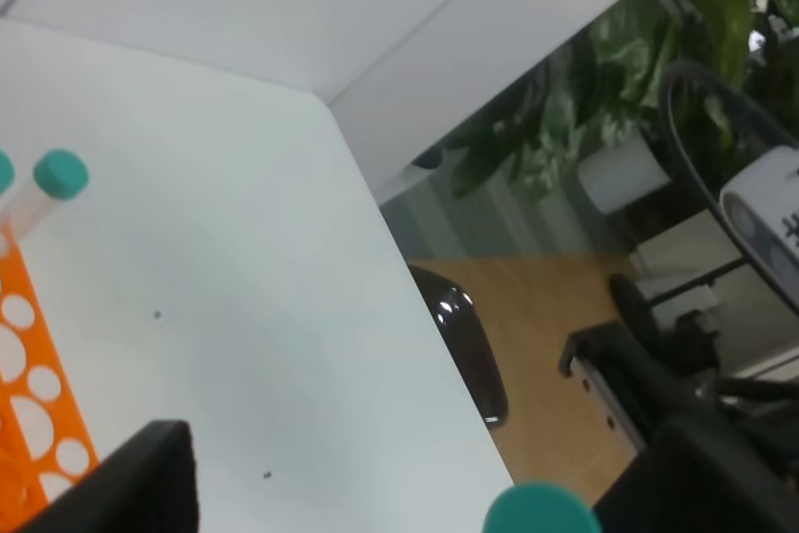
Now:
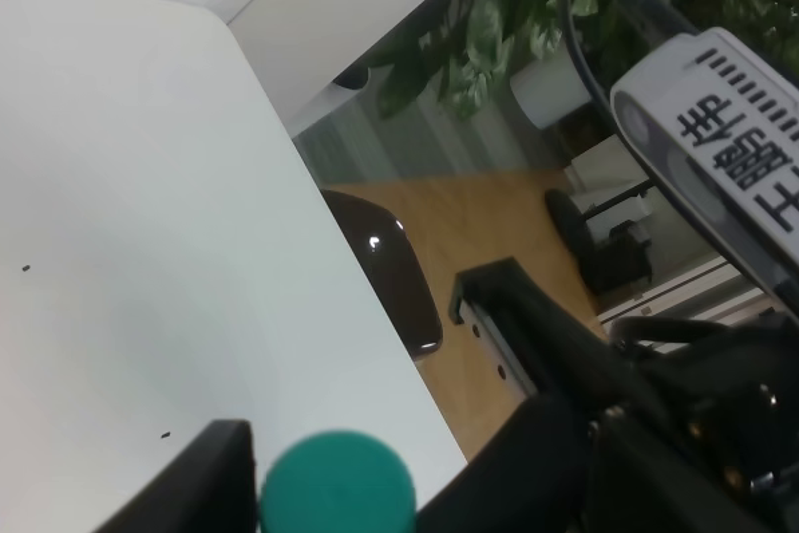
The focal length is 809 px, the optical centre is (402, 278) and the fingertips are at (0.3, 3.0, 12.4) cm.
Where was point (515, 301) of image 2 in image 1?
[623, 359]
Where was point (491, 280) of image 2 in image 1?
[600, 338]
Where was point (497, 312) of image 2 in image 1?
[605, 368]
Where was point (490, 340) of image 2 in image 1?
[600, 394]
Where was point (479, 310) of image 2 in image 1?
[589, 365]
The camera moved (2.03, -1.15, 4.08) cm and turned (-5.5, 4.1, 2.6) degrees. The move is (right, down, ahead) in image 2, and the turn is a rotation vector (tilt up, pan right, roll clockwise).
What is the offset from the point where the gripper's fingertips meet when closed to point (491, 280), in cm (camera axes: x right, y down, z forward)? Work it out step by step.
In image 1: (600, 338)
Lens distortion: small
Without the rotation = (600, 338) rotated by (5.5, -4.1, -2.6) degrees = (540, 252)
Disparity in x = 540 − 491 = 49 px
Pixels from centre = 540 − 402 = 138 px
Depth = (focal length × move right − pixels from centre × move ahead) ÷ disparity = (809 × 2.03 − 138 × 4.08) ÷ 49 = (1642.27 − 563.04) ÷ 49 = 1079.23 ÷ 49 = 22.0 cm
Right of the camera = (x − centre x) × depth ÷ focal length = (491 − 402) × 22.0 ÷ 809 = 2.4 cm
Down from the camera = (y − centre y) × depth ÷ focal length = (280 − 278) × 22.0 ÷ 809 = 0.1 cm
Offset = (right, down, depth) − fingertips = (2.4, 0.1, 22.0) − (0.3, 3.0, 12.4) = (2.1, -2.9, 9.6) cm
Between the fingers? no
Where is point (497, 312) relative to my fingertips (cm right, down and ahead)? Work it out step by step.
In image 1: (605, 368)
Lens distortion: small
Without the rotation = (605, 368) rotated by (5.5, -4.1, -2.6) degrees = (546, 281)
Disparity in x = 546 − 497 = 49 px
Pixels from centre = 546 − 402 = 144 px
Depth = (focal length × move right − pixels from centre × move ahead) ÷ disparity = (809 × 2.03 − 144 × 4.08) ÷ 49 = (1642.27 − 587.52) ÷ 49 = 1054.75 ÷ 49 = 21.5 cm
Right of the camera = (x − centre x) × depth ÷ focal length = (497 − 402) × 21.5 ÷ 809 = 2.5 cm
Down from the camera = (y − centre y) × depth ÷ focal length = (312 − 278) × 21.5 ÷ 809 = 0.9 cm
Offset = (right, down, depth) − fingertips = (2.5, 0.9, 21.5) − (0.3, 3.0, 12.4) = (2.2, -2.1, 9.1) cm
Between the fingers? no
